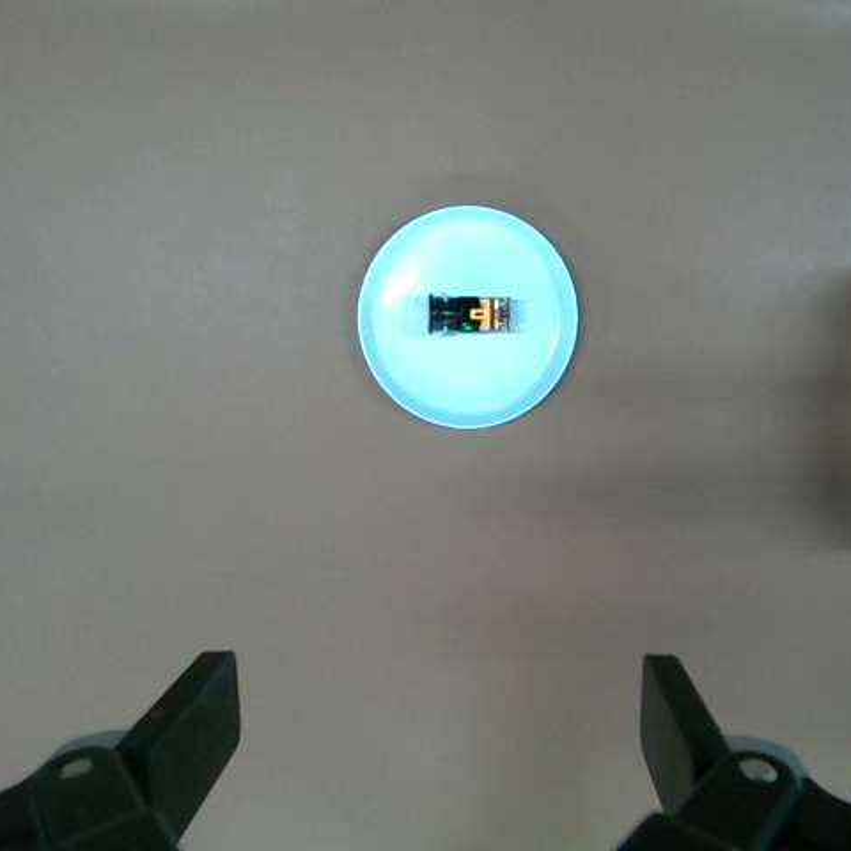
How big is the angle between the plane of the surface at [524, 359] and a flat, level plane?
3°
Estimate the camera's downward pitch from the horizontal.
80°
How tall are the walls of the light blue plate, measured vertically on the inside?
1 cm
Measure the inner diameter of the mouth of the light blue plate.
17 cm
